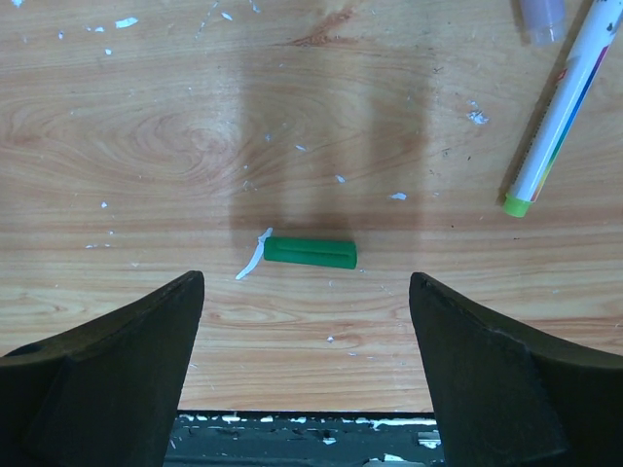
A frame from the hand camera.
What would a ruler say the small green pen cap at 332,253 is, lengthwise, in meters? Number only.
0.041
the small green pen cap at 332,253, width
Report lengths in meters. Number only.
0.011
How much distance separates the camera from the small green pen cap at 332,253, in meters? Number only.
0.167
